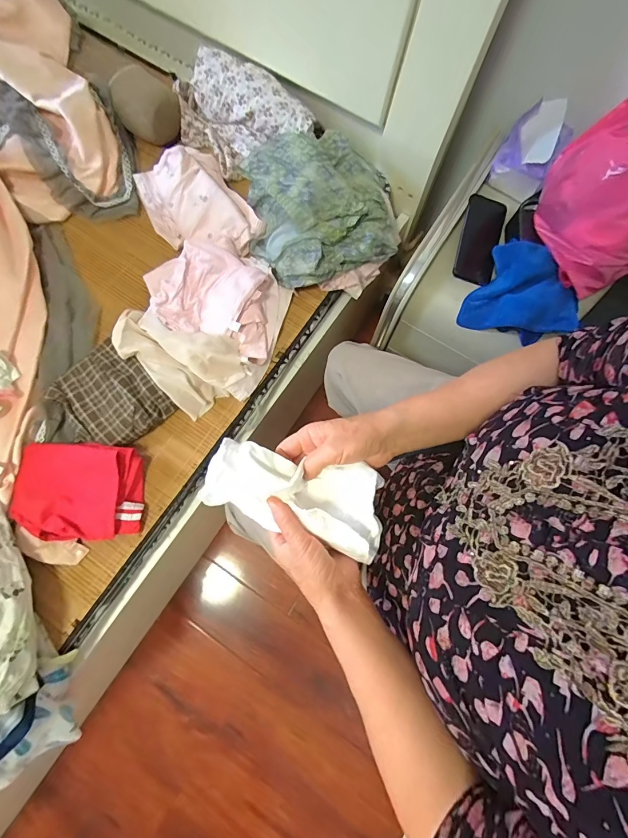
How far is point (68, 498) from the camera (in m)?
0.57
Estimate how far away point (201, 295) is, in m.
0.67
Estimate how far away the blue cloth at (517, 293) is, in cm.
67.7
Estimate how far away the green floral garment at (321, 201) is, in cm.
70.4
